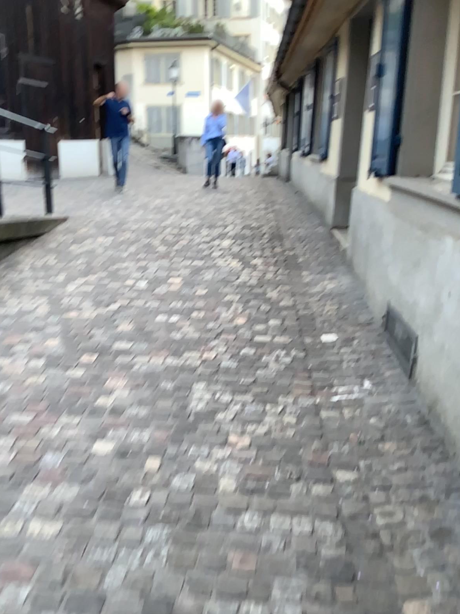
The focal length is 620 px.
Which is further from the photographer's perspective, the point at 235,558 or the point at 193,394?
the point at 193,394

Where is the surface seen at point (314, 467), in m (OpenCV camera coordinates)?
(0.33, 0.63, 2.42)

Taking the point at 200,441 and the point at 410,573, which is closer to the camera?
the point at 410,573

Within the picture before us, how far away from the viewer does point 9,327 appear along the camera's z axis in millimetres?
3741

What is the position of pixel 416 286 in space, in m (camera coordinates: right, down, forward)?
(0.90, -0.10, 2.99)

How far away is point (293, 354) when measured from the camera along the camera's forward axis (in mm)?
3483

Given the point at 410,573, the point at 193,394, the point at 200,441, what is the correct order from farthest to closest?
the point at 193,394
the point at 200,441
the point at 410,573

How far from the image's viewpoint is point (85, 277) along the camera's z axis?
4.80 meters

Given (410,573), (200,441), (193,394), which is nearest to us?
(410,573)

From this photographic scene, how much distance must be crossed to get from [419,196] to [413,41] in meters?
0.97

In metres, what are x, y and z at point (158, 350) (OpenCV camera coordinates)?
(-0.40, 0.25, 3.47)

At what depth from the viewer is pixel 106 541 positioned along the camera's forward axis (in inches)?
78.1

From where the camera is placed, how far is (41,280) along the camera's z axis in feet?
15.4

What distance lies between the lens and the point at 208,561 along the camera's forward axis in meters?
1.91

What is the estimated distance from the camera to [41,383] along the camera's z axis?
3.06 meters

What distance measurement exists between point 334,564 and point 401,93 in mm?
2734

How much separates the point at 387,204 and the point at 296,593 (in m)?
2.54

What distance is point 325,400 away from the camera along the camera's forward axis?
2.95 meters

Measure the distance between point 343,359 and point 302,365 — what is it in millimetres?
237

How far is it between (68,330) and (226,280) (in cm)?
149

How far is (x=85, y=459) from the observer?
2.43m

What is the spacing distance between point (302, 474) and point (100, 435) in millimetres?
864
